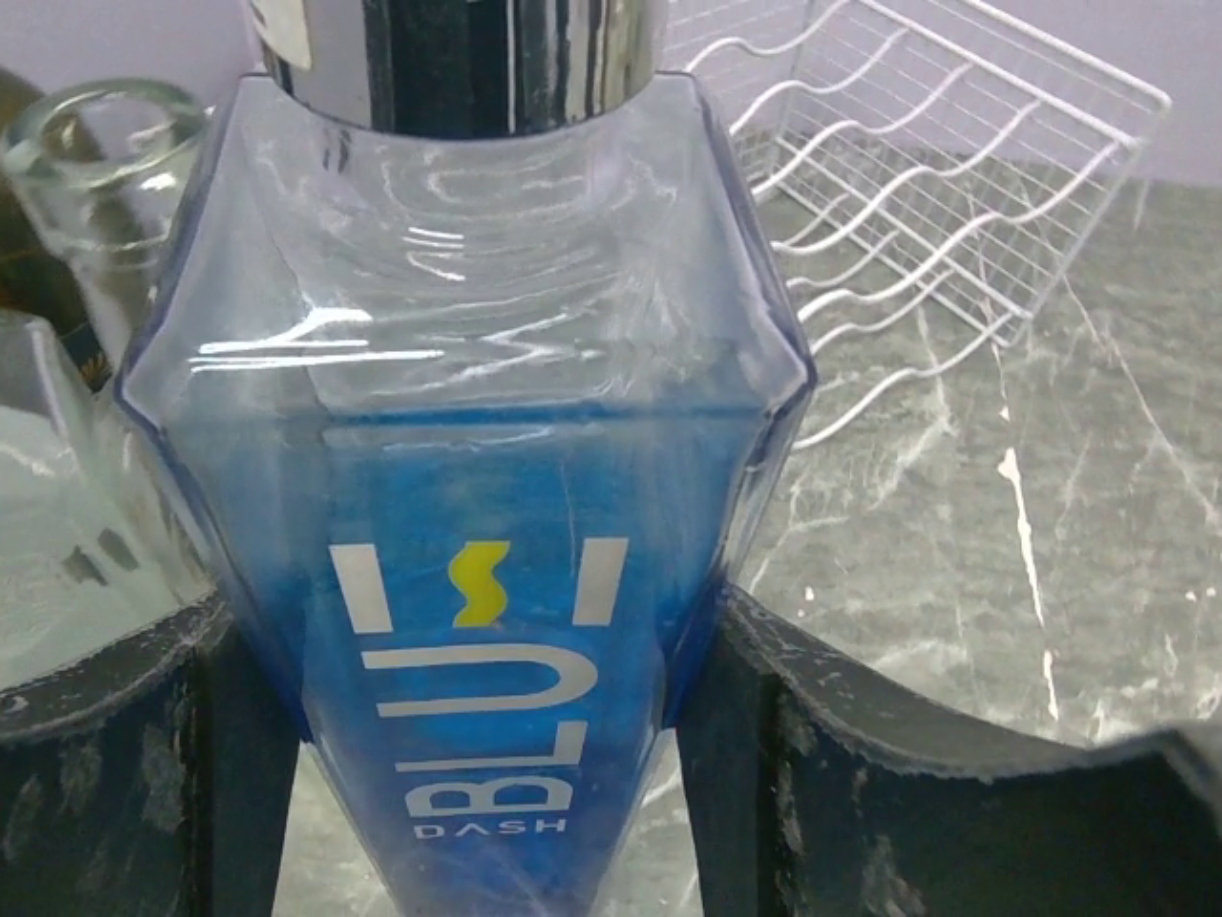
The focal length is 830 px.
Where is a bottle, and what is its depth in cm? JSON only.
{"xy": [466, 383], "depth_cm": 7.1}
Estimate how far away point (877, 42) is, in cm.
50.4
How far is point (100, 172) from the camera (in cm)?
12.7
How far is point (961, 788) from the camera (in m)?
0.048
